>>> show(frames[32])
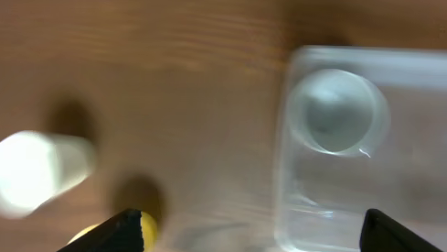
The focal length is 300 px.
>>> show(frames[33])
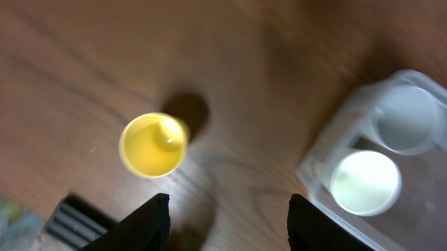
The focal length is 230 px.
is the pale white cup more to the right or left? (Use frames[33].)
Right.

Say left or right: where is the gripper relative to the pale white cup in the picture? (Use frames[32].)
Right.

